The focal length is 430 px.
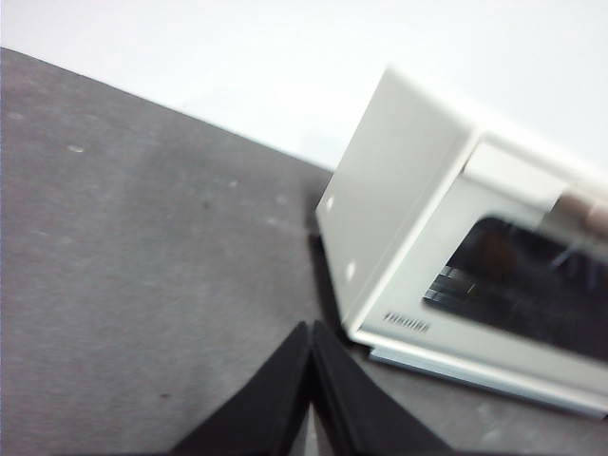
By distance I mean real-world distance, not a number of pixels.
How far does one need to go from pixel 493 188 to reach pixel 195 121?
1.732 ft

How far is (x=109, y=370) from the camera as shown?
10.09 inches

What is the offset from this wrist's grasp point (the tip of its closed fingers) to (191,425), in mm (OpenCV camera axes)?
(-70, 83, 126)

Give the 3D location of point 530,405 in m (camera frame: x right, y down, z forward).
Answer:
(0.210, 0.169, 0.415)

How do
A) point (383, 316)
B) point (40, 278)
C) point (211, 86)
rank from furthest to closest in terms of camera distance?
point (211, 86) > point (383, 316) > point (40, 278)

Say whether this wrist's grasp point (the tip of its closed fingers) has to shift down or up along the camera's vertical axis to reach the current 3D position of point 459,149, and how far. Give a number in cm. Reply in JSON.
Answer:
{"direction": "up", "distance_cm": 8.0}

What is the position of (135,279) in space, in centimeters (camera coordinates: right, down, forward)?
(-13.3, 3.9, 32.9)

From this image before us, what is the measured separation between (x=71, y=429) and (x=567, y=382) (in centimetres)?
40.9

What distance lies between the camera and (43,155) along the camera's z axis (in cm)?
42.3

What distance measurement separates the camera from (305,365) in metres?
0.102

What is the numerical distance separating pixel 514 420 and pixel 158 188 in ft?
1.348

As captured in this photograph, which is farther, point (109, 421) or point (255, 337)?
point (255, 337)

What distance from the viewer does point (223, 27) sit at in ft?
2.065

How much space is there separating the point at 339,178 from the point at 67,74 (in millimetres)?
449

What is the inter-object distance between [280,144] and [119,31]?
0.940ft

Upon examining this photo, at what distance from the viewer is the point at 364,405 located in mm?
76

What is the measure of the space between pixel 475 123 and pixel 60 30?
24.06 inches

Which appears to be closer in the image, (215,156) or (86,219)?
(86,219)

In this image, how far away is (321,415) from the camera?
0.344 ft

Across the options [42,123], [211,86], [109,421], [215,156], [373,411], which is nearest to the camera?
[373,411]

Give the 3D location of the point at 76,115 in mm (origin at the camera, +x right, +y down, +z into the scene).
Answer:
(-285, -138, 527)

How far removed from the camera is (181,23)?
0.622 m

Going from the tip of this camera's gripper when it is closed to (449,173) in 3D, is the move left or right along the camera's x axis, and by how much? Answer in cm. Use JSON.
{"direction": "right", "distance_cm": 8.8}

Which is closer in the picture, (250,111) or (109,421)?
(109,421)

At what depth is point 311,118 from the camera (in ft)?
2.343

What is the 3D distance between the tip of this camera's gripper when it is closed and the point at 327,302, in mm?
295

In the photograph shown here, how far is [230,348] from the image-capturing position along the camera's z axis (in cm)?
31.2
